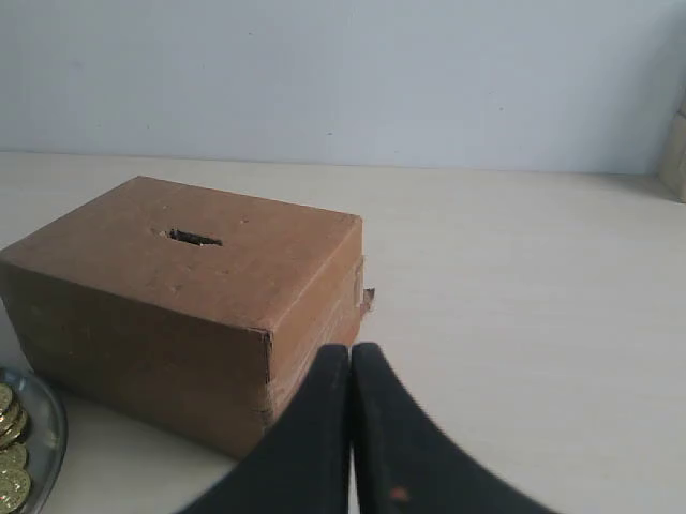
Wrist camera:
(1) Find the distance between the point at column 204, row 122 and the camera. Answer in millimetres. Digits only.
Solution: 694
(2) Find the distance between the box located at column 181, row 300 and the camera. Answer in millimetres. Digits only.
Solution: 287
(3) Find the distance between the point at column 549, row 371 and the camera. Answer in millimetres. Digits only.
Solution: 376
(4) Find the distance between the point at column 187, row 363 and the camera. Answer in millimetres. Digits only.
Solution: 297
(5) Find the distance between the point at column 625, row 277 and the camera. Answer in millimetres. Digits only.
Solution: 469
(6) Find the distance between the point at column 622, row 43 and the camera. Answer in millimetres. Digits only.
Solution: 583
